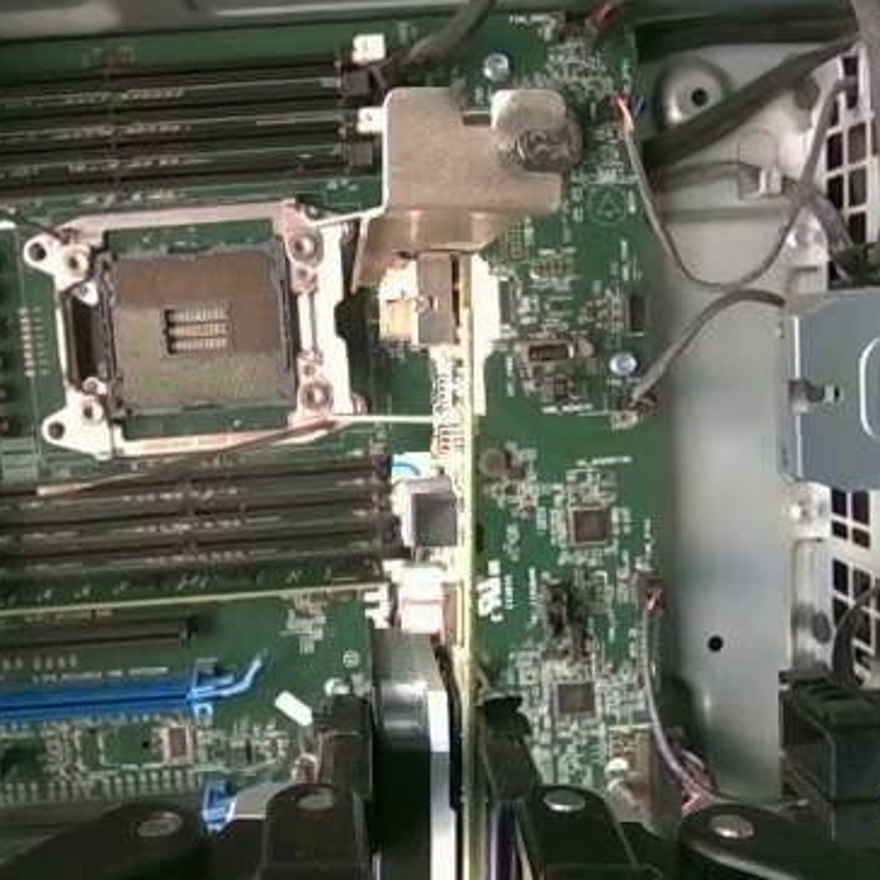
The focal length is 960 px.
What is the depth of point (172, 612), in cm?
30.8
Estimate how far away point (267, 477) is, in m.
0.303
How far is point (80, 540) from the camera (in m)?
0.302
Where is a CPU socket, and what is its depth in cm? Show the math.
Location: (197, 325)
Edges: (60, 339), (332, 318)
Size in the image = sqrt((332 - 60)^2 + (339 - 318)^2) = 273 px
Real size: about 8.5 cm
Depth = focal length * real size / size in the image = 960 * 8.5 / 273 = 29.9 cm
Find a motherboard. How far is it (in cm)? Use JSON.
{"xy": [95, 465], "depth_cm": 30.2}
